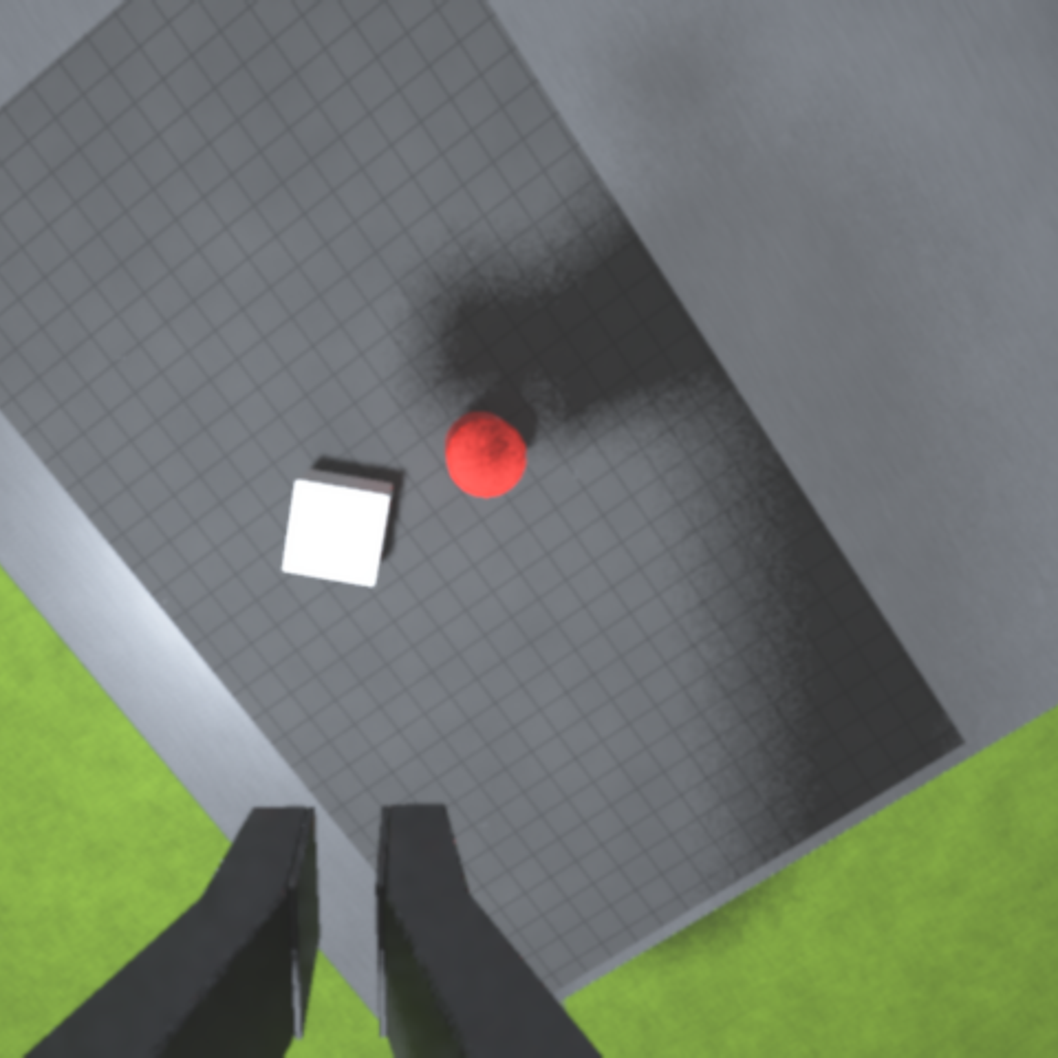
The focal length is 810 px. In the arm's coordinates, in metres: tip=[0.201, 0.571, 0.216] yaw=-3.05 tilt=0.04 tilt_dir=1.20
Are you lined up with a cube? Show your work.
Cube: pixel (338, 527)
Where the gripper would land: (403, 521)
Offset right in the image ≈ -0.027 m
Offset up in the image ≈ 0.005 m
Image right, in the arm's axes = (cos(yaw), sin(yaw)) = (cos(-3.05), sin(-3.05)) = (-0.996, -0.091)
Image up, in the arm's axes = (-sin(yaw), cos(yaw)) = (0.091, -0.996)
Move = offset right * image right + offset up * image up = -0.027 * (-0.996, -0.091) + 0.005 * (0.091, -0.996) = (0.027, -0.003) m
Goal = tip + move = (0.201, 0.571) + (0.027, -0.003) = (0.228, 0.568) m
Length of the move = sqrt(0.027^2 + (-0.003)^2) = 0.027 m
Lined up (within 0.02 m)? 0.027 >= 0.02, so no
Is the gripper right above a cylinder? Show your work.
Cylinder: pixel (483, 455)
Where the gripper would land: (403, 521)
Offset right in the image ≈ 0.034 m
Offset up in the image ≈ 0.036 m
Image right, in the arm's axes = (cos(yaw), sin(yaw)) = (cos(-3.05), sin(-3.05)) = (-0.996, -0.091)
Image up, in the arm's axes = (-sin(yaw), cos(yaw)) = (0.091, -0.996)
Move = offset right * image right + offset up * image up = 0.034 * (-0.996, -0.091) + 0.036 * (0.091, -0.996) = (-0.031, -0.039) m
Goal = tip + move = (0.201, 0.571) + (-0.031, -0.039) = (0.170, 0.532) m
Length of the move = sqrt((-0.031)^2 + (-0.039)^2) = 0.050 m
Lined up (within 0.02 m)? 0.050 >= 0.02, so no
